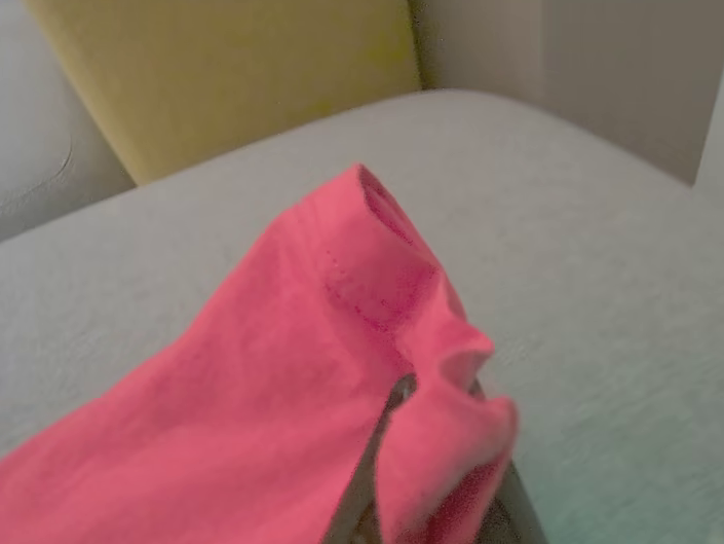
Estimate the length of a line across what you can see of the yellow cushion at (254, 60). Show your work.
Physical span ≈ 31.0 cm
Edge pixels: (61, 60), (415, 60)
Apparent span = 415 − 61 = 354 px
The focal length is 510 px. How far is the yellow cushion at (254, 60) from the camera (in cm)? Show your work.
Depth = focal length × physical span ÷ apparent span = 510 × 31.0 ÷ 354 = 44.7 cm
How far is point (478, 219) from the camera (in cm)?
24.7
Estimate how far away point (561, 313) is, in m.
0.199
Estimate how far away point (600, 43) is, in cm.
42.2
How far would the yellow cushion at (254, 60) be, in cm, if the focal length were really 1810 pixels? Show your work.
Depth = focal length × physical span ÷ apparent span = 1810 × 31.0 ÷ 354 = 158.5 cm
